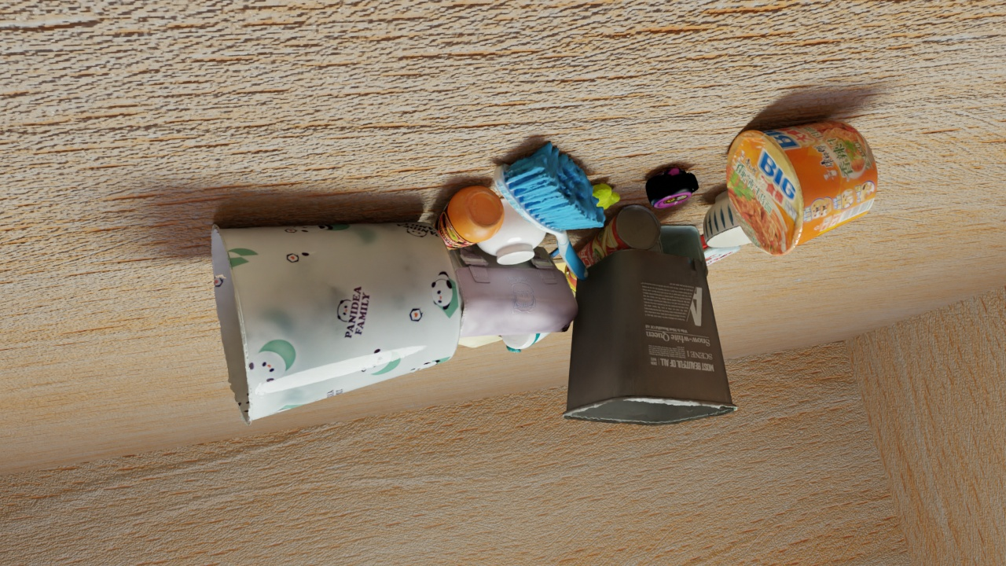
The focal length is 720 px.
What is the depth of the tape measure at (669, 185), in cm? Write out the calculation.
Edge pixels: (647, 198), (695, 176)
Real span across the line of sight ≈ 6.7 cm
Apparent span = √((695 - 647)² + (198 - 176)²) = 53 px
Distance = focal length × real span / apparent span = 720 × 6.7 / 53 = 91.0 cm
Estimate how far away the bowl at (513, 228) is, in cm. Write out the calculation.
Edge pixels: (501, 199), (545, 235)
Real span across the line of sight ≈ 7.5 cm
Apparent span = √((545 - 501)² + (235 - 199)²) = 57 px
Distance = focal length × real span / apparent span = 720 × 7.5 / 57 = 94.7 cm
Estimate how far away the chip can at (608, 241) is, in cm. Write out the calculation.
Edge pixels: (564, 272), (659, 221)
Real span across the line of sight ≈ 16.3 cm
Apparent span = √((659 - 564)² + (272 - 221)²) = 108 px
Distance = focal length × real span / apparent span = 720 × 16.3 / 108 = 108.7 cm
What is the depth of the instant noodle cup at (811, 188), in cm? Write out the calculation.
Edge pixels: (727, 188), (876, 188)
Real span across the line of sight ≈ 17.5 cm
Apparent span = 876 - 727 = 149 px
Distance = focal length × real span / apparent span = 720 × 17.5 / 149 = 84.6 cm
